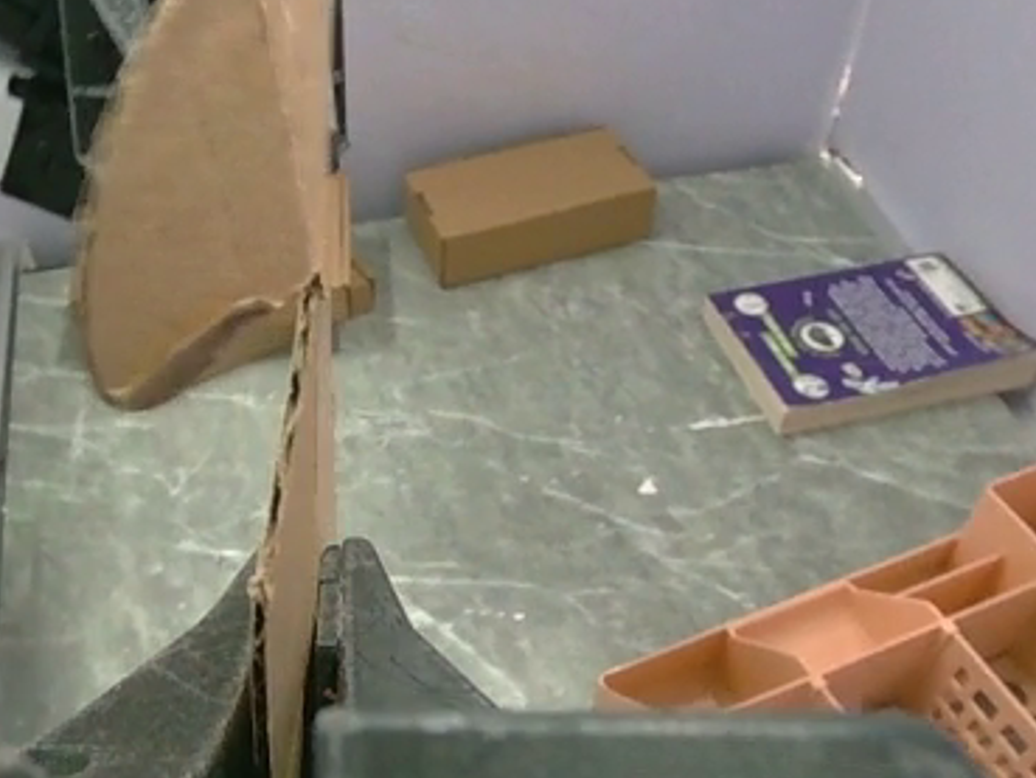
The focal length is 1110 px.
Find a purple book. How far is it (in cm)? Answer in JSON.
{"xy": [846, 344], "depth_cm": 79.2}
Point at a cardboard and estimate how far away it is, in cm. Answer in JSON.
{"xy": [534, 203], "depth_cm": 87.0}
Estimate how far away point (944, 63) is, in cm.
82.8
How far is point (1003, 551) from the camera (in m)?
0.62
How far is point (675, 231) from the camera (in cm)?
91.9
